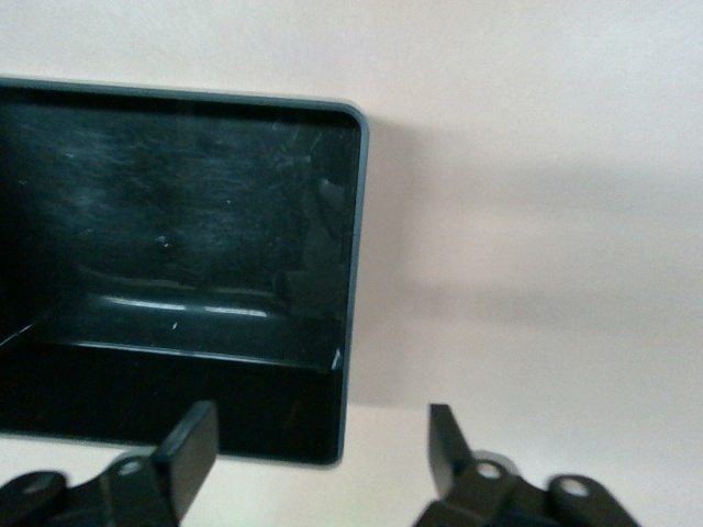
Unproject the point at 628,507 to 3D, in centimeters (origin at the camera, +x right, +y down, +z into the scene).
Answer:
(27.9, 24.7, 42.8)

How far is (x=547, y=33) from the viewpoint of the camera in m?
0.268

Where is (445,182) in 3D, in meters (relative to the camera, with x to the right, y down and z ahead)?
(0.066, -0.060, 0.309)

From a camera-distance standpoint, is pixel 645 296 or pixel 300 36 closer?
pixel 300 36

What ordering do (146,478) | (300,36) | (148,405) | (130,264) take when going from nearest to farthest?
(146,478) → (300,36) → (148,405) → (130,264)

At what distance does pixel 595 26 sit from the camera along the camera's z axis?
265mm

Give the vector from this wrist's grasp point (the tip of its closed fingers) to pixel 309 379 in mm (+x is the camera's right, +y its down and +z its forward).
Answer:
(-28, 39, 202)

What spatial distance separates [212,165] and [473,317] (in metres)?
0.238

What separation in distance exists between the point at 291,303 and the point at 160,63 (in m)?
0.199

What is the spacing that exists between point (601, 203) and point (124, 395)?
39.0 centimetres

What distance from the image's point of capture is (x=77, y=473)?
1.476 ft

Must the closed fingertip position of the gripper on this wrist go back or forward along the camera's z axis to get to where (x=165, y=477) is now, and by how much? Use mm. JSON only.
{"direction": "back", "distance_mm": 49}

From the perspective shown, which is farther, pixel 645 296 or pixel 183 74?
pixel 645 296

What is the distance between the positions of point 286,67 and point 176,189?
4.80 inches

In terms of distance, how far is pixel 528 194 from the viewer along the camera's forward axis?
309 millimetres

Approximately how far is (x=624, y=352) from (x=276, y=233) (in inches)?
12.09

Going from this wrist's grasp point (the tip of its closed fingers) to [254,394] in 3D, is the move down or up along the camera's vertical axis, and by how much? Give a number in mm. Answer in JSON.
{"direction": "down", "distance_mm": 46}

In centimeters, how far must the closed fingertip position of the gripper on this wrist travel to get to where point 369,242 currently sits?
18.5

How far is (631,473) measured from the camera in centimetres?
41.0

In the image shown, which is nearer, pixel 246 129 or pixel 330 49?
pixel 330 49

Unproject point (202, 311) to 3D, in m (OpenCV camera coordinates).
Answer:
(-0.129, 0.039, 0.362)

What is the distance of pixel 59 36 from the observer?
0.284 meters

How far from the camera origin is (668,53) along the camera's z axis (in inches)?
10.58

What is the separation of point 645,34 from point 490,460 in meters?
0.290

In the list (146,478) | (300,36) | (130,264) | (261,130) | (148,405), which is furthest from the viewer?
(130,264)

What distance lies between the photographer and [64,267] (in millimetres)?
352

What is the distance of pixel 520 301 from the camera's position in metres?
0.343
